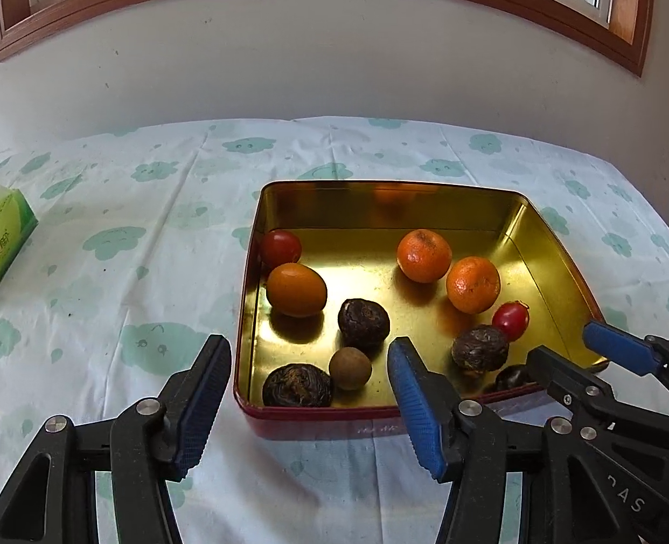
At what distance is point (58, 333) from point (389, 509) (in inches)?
10.23

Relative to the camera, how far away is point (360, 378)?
7.11 inches

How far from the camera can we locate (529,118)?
567 mm

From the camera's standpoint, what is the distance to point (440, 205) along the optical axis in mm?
286

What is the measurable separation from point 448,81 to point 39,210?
27.31 inches

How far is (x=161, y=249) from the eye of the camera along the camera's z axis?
0.258 meters

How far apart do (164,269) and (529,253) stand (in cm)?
32.0

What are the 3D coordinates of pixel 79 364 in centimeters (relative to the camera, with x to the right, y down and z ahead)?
(-17.7, 6.9, 17.6)

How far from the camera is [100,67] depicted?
43.3 centimetres

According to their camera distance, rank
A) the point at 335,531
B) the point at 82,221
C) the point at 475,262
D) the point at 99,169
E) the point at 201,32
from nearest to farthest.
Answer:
the point at 335,531 → the point at 475,262 → the point at 82,221 → the point at 99,169 → the point at 201,32

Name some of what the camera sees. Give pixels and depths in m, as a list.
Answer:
- white cloth (494, 159): 0.412 m
- desk (144, 268): 0.242 m
- white wall (279, 52): 0.474 m

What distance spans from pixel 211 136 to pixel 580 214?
20.22 inches

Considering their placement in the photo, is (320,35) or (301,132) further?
(320,35)

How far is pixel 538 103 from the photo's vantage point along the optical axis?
1.774ft

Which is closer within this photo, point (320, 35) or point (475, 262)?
point (475, 262)

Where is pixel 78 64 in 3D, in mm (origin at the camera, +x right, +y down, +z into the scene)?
(-507, -413, 415)

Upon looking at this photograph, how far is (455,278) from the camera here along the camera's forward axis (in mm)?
222

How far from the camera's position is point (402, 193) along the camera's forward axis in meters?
0.274
